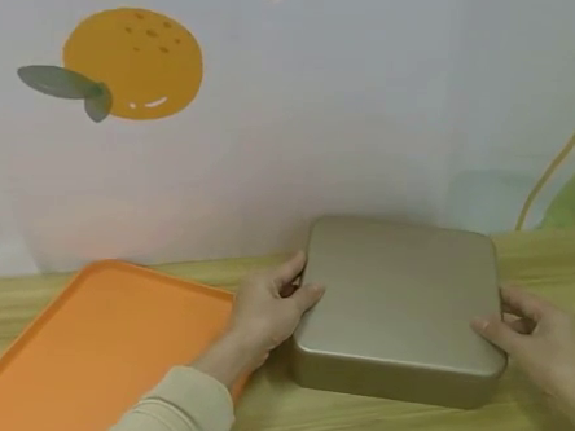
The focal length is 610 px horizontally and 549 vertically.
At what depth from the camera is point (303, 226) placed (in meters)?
0.627

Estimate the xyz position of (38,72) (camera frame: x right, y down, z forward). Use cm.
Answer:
(-17.1, -10.9, 42.9)

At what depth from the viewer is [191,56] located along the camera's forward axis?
450 millimetres

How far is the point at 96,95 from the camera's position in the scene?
0.455 meters

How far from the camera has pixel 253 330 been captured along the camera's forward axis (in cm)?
45.7

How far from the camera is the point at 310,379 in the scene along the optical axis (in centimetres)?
53.9

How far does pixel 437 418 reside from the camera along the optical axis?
51.4cm

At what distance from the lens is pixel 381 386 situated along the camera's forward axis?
0.538m

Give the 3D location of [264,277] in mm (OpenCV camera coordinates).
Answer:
(-19, 58, 512)

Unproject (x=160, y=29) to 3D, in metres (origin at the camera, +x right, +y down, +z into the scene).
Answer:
(-0.087, -0.142, 0.428)

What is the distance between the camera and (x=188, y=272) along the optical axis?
0.637 meters

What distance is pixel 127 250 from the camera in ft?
2.049

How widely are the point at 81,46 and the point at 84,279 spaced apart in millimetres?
292
